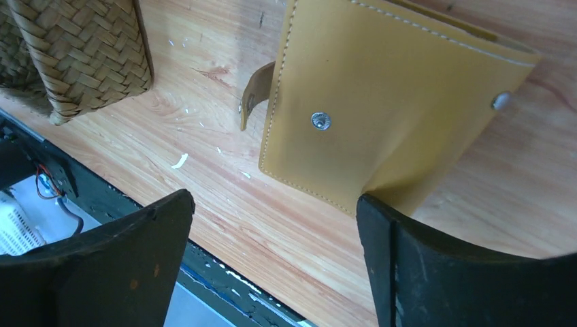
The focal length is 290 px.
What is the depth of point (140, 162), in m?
0.280
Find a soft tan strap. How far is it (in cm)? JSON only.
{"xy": [257, 91], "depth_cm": 13.4}
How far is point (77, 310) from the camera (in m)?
0.070
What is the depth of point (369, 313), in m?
0.216
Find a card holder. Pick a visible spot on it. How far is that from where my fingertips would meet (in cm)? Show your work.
Where the fingertips would meet: at (273, 197), depth ≈ 14.9 cm
Card holder: at (389, 82), depth ≈ 10.3 cm
Ahead = object depth − fingertip depth = 10.3 − 14.9 = -4.6 cm
Right of the fingertips ≈ 4.3 cm
Down from the fingertips ≈ -4.6 cm
Straight-line distance = √(ahead² + right² + down²) = √((-4.6)² + 4.3² + (-4.6)²) = 7.8 cm
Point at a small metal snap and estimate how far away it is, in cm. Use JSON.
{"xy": [501, 99], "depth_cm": 9.3}
